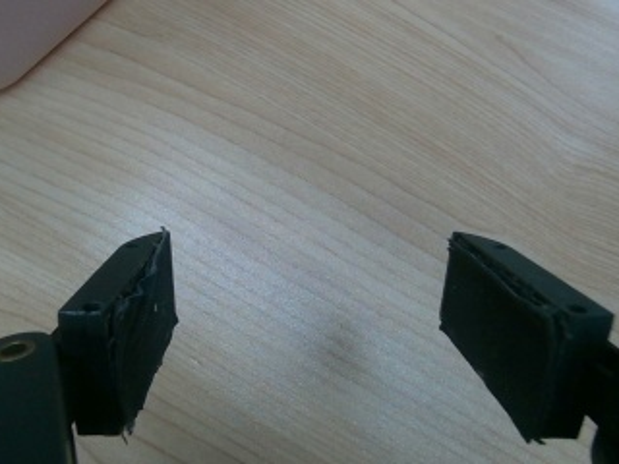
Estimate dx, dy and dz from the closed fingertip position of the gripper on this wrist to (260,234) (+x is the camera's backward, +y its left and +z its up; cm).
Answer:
(-3.6, 1.6, 0.5)

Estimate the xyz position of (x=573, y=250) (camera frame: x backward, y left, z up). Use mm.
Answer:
(-169, -100, -7)

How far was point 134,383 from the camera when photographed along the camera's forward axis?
7.2 centimetres

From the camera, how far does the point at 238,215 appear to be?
0.491 feet

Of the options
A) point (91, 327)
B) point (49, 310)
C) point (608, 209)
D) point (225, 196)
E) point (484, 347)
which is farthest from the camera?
point (608, 209)

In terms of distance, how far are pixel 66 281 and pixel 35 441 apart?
10.0 cm

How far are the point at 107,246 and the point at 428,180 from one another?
12.1 cm

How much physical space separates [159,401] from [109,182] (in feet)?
0.254

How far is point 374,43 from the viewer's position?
0.188m

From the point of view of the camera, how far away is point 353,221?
0.157 m

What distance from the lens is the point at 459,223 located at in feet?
0.539

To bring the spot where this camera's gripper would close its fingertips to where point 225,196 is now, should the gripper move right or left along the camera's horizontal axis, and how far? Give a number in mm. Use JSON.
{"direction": "left", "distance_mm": 29}

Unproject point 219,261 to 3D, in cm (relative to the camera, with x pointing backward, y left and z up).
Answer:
(-14.3, 3.1, -1.0)

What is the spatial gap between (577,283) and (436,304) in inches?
2.23

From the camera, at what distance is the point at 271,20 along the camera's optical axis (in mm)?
184

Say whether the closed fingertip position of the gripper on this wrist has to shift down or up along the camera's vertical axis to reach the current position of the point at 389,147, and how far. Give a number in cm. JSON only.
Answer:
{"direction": "up", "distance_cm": 4.0}

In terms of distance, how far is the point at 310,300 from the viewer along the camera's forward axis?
0.473 ft

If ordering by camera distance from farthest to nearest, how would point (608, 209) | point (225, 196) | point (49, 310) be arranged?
point (608, 209) → point (225, 196) → point (49, 310)

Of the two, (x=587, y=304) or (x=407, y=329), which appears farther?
(x=407, y=329)

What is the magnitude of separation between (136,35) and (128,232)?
0.288ft

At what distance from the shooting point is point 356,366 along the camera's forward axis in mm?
139

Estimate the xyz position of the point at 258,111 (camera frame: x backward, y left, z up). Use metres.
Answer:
(-0.166, 0.021, 0.048)

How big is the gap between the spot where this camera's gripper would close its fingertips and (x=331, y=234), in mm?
42

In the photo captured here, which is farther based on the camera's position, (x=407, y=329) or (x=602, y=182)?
(x=602, y=182)

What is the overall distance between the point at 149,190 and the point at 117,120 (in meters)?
0.033

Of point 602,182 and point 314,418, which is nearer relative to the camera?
point 314,418

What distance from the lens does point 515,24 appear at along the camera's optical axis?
0.678 ft
